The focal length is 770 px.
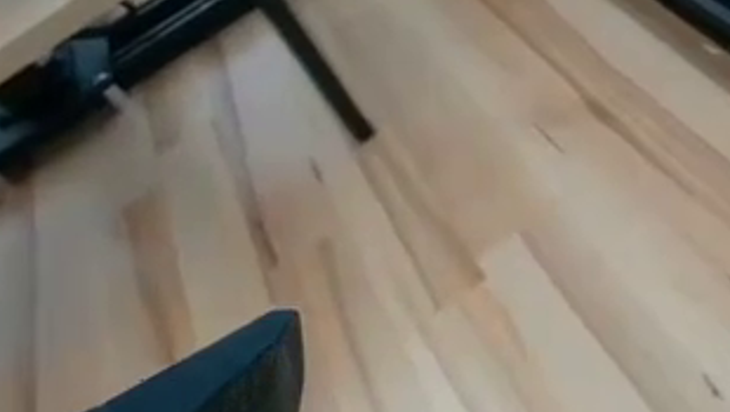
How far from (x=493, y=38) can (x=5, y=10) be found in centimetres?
24.3

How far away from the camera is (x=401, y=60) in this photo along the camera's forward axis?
0.47 m

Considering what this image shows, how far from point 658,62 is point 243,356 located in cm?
32.8

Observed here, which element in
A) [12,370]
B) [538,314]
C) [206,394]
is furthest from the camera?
[12,370]

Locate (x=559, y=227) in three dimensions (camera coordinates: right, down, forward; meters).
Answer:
(0.087, 0.009, 0.332)

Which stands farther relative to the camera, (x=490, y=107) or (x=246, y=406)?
(x=490, y=107)

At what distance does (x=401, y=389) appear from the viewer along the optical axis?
321 mm

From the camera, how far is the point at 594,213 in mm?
328

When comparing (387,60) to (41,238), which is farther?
(41,238)

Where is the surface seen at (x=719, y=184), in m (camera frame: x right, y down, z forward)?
(0.150, -0.009, 0.304)

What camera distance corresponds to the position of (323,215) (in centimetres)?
41.1

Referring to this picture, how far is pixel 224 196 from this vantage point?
0.46 metres

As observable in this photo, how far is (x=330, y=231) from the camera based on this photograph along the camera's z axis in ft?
1.31

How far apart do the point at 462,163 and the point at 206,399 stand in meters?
0.32

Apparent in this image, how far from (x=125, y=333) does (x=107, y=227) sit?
0.310 ft

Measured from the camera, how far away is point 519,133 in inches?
14.94

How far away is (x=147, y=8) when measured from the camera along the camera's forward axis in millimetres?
611

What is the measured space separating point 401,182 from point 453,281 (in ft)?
0.25

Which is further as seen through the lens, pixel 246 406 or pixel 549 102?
pixel 549 102

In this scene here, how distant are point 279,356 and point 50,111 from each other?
0.54m

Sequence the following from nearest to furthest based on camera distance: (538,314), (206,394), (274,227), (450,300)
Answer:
1. (206,394)
2. (538,314)
3. (450,300)
4. (274,227)

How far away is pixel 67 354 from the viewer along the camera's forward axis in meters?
0.44

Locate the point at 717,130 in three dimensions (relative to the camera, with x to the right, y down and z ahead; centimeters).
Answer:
(15.7, -3.4, 32.1)
